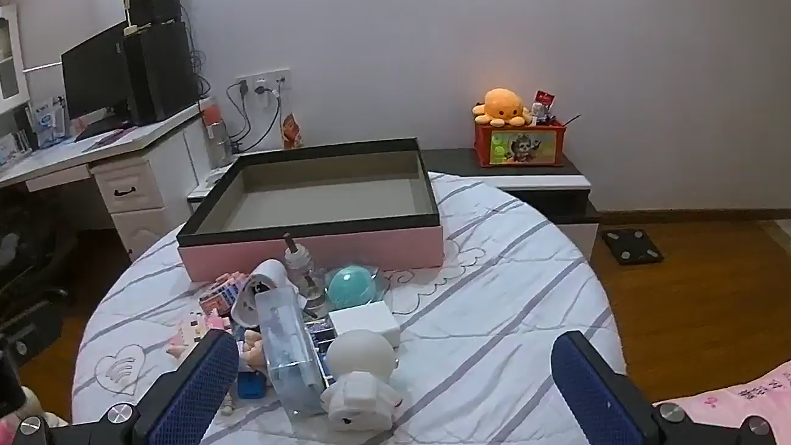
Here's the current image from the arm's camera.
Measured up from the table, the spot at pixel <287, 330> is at 5.4 centimeters.
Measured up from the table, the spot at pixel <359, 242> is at 3.5 centimeters.
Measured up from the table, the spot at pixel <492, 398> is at 0.0 centimeters.
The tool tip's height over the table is 13.2 centimeters.
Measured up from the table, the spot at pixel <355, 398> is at 4.2 centimeters.
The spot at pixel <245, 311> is 3.1 centimeters above the table.
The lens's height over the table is 23.1 centimeters.
